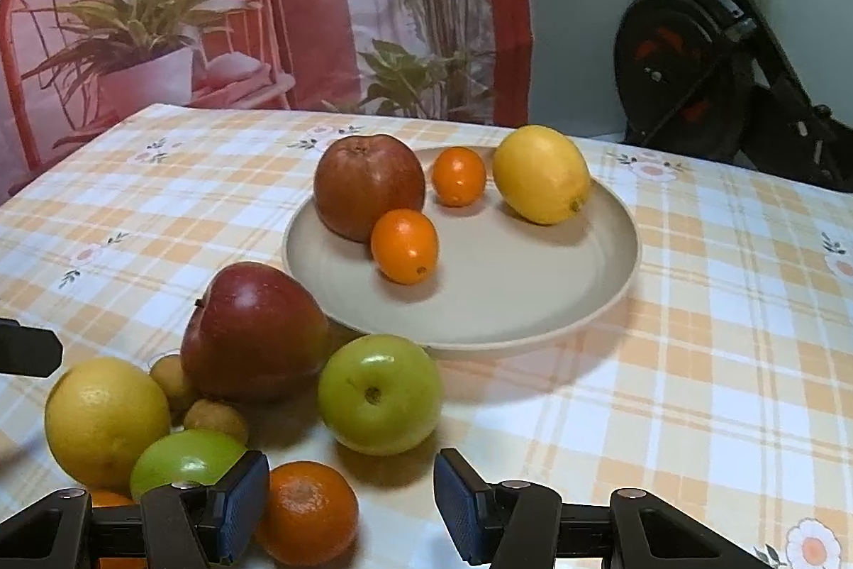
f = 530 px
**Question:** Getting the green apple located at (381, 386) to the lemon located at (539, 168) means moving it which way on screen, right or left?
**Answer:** Right.

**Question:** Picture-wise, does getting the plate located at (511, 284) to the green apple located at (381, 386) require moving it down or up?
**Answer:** Down.

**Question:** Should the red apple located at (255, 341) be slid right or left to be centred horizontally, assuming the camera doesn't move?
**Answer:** Right.

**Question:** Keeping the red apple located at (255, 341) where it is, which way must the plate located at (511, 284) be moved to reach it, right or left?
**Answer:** Left.

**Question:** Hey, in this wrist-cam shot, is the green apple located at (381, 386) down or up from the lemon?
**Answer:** Down.

